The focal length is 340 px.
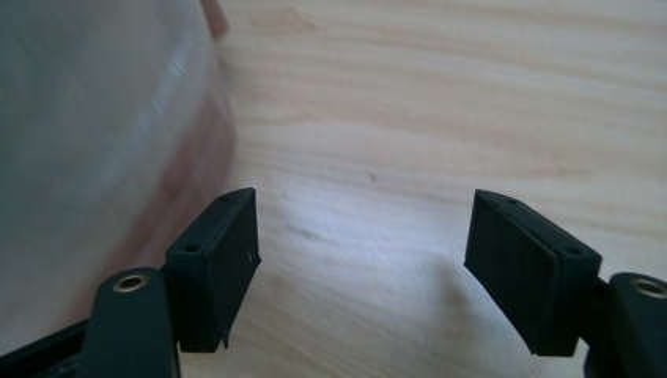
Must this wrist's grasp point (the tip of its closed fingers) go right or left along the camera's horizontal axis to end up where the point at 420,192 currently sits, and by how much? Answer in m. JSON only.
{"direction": "right", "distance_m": 0.025}

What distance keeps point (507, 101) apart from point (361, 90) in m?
0.066

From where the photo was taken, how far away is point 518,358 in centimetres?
10.2

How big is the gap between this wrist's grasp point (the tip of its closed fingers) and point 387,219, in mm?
20

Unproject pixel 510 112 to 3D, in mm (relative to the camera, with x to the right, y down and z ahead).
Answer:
(78, -34, 150)

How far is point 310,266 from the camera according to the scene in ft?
0.397

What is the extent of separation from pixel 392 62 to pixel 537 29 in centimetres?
7.9

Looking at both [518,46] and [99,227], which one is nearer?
[99,227]

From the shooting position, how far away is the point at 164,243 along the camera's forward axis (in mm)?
121

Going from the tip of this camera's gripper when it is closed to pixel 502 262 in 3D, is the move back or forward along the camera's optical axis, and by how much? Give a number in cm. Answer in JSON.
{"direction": "back", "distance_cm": 3.3}

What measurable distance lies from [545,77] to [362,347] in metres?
0.146

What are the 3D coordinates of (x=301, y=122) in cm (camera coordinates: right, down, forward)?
(-1.4, -3.0, 15.5)

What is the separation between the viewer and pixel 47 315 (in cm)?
9.4

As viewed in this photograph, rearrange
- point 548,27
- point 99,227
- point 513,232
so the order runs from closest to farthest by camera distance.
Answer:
point 513,232 → point 99,227 → point 548,27

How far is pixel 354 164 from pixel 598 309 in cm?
9.5

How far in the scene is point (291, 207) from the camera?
0.438 ft

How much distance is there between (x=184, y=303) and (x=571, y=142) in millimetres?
153

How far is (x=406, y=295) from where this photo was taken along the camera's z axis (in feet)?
0.374

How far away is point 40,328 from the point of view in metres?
0.094

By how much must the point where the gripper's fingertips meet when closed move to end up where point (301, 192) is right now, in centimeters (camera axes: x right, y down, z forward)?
(-2.1, -0.5, 2.4)

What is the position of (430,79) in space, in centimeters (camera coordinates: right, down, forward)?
(4.7, -5.2, 16.3)

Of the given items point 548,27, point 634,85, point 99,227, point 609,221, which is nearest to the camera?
point 99,227

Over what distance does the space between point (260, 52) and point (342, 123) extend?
0.218 ft

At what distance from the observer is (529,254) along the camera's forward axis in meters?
0.071

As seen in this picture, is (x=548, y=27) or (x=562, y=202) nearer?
(x=562, y=202)

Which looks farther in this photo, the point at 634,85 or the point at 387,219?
the point at 634,85

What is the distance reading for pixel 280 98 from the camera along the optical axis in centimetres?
16.3
